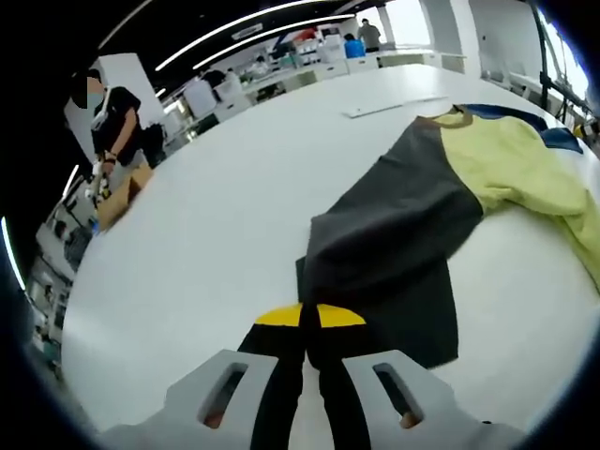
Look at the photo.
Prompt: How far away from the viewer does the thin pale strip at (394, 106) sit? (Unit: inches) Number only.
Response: 13.6

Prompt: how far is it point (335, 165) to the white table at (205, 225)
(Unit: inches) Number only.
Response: 7.7

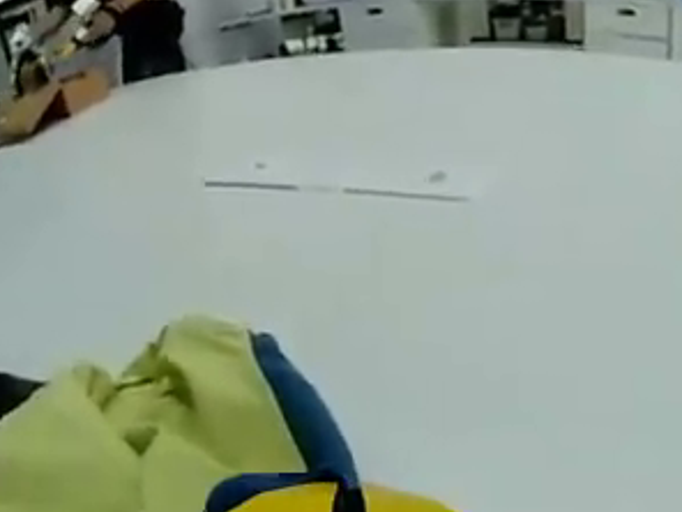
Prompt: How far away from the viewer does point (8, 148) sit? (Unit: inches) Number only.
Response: 40.4

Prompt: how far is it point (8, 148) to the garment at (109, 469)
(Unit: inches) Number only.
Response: 47.2

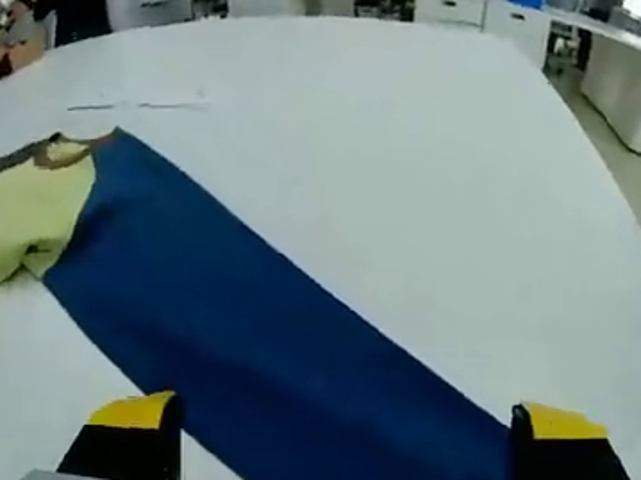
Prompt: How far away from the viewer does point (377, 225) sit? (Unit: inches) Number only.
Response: 10.0

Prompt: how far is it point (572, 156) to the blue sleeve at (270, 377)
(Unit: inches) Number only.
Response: 13.6

